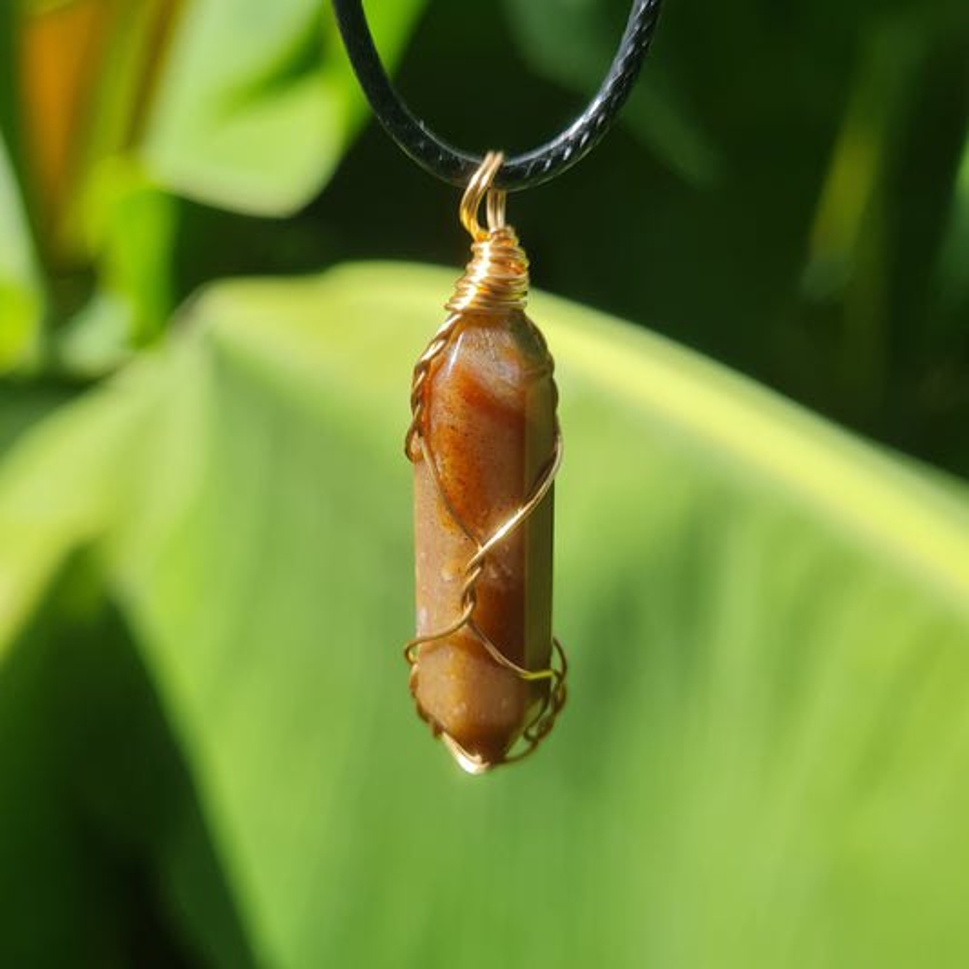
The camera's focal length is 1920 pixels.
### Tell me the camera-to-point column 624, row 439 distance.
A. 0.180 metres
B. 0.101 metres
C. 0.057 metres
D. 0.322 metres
A

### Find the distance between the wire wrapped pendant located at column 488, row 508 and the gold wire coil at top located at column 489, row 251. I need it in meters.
0.020 metres

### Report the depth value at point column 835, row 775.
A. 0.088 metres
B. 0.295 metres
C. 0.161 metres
C

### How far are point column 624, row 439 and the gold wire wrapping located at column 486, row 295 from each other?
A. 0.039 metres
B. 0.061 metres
A

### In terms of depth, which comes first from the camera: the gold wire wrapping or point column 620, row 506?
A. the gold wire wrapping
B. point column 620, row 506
A

